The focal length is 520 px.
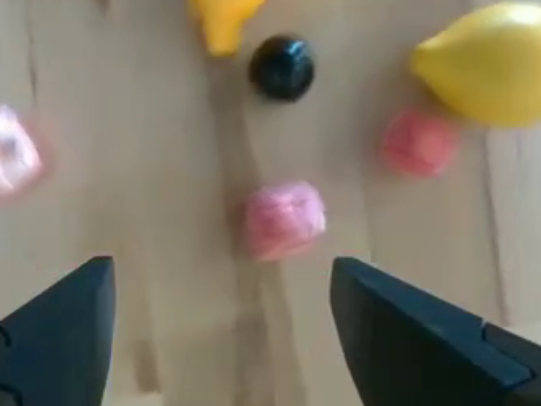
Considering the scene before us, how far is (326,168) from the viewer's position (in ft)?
0.690

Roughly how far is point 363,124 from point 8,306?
5.97 inches

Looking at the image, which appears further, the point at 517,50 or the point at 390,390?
the point at 517,50

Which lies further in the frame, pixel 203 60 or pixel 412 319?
pixel 203 60

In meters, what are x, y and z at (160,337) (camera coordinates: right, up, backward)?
(-0.042, -0.051, -0.198)

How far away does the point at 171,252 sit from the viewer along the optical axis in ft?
0.645

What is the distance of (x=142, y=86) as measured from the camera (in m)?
0.190

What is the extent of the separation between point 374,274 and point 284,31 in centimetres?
12.8

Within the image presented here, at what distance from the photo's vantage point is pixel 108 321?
3.67 inches

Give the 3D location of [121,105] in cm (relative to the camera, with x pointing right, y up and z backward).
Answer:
(-5.5, 3.6, -18.8)

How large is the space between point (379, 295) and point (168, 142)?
0.402 feet

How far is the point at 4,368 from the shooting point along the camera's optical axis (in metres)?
0.058

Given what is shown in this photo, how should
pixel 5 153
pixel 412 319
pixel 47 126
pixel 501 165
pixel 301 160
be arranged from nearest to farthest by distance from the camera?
pixel 412 319 → pixel 5 153 → pixel 47 126 → pixel 301 160 → pixel 501 165

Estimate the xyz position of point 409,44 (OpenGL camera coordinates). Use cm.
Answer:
(5.4, 6.3, -21.6)

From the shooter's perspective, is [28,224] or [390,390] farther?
[28,224]

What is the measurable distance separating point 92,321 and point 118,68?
129 mm

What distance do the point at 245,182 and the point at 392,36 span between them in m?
0.082

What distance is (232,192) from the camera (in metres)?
0.201

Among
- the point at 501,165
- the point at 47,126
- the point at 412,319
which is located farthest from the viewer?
the point at 501,165

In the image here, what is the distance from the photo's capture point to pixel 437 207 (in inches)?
8.80

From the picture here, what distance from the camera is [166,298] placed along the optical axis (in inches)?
7.76

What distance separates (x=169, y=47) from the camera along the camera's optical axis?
0.191 meters
